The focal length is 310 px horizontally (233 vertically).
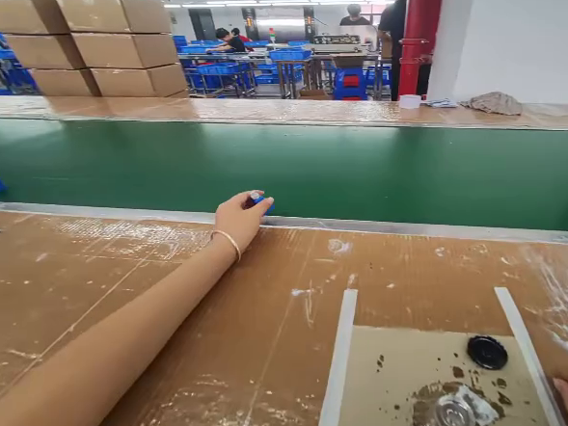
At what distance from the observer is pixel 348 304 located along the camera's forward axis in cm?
37.5

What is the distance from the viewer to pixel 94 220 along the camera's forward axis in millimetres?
614

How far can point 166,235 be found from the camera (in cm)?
54.8

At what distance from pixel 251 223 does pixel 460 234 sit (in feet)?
1.025

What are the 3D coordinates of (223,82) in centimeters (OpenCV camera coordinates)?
(-89.4, -252.6, 438.6)

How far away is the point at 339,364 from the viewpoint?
32.3cm

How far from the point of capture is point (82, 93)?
1.957 m

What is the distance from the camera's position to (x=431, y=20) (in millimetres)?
1395

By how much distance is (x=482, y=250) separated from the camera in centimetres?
40.2

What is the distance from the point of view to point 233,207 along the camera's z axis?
0.471m

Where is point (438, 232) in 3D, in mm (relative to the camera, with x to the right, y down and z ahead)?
(240, 43, 458)

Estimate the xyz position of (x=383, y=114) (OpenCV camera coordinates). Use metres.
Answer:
(0.370, -0.492, 1.062)

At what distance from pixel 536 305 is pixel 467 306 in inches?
3.10

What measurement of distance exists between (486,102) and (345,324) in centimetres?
116.8

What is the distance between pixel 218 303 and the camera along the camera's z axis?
0.410 m
